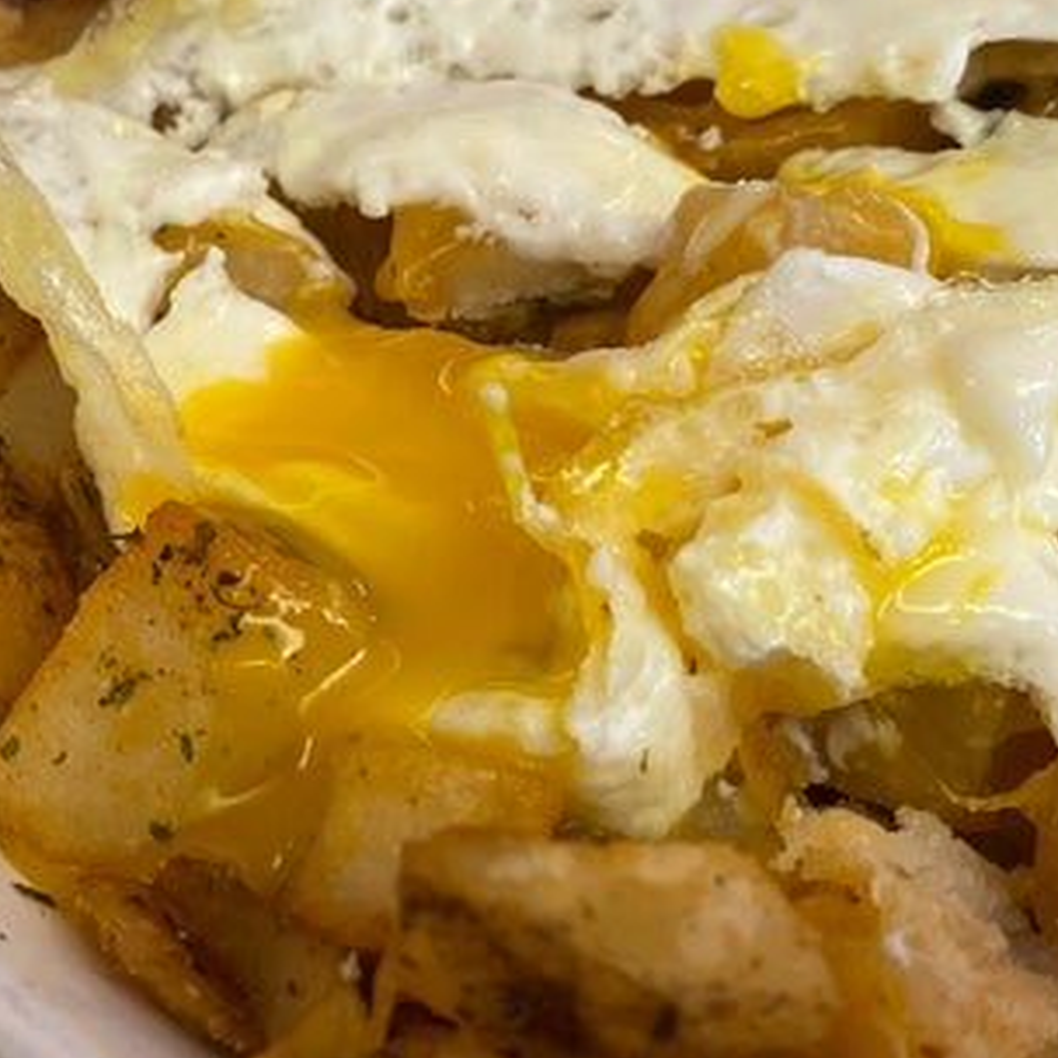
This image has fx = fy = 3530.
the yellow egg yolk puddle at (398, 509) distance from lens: 0.293 meters
